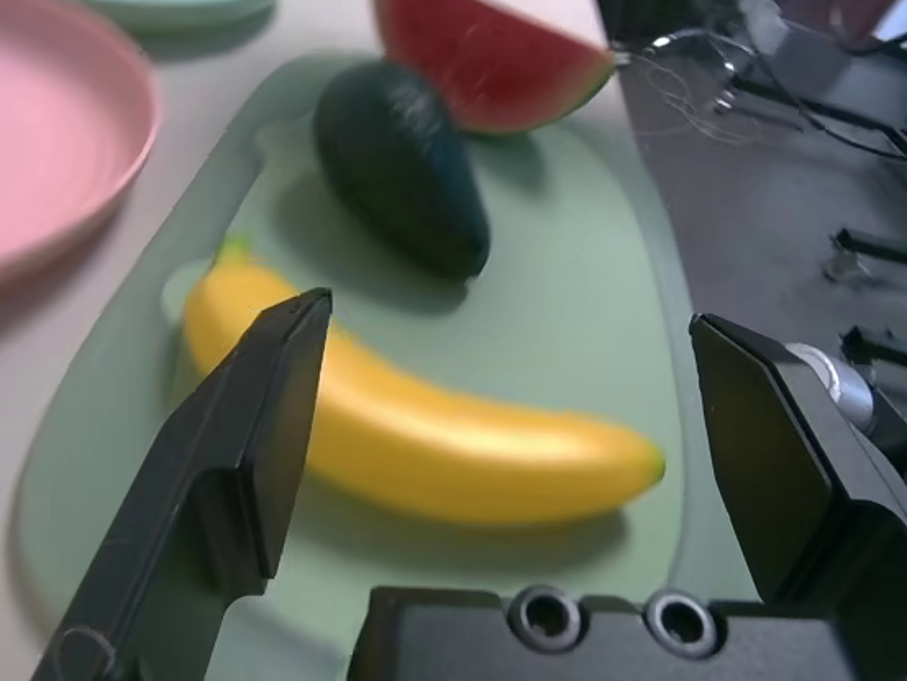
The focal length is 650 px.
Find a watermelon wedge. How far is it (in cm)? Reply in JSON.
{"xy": [507, 73], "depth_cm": 32.0}
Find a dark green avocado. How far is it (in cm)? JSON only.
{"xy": [394, 159], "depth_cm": 23.6}
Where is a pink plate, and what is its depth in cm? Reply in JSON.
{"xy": [43, 91], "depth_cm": 26.9}
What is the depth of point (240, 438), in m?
0.081
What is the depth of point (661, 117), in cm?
239.1
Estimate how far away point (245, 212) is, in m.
0.257
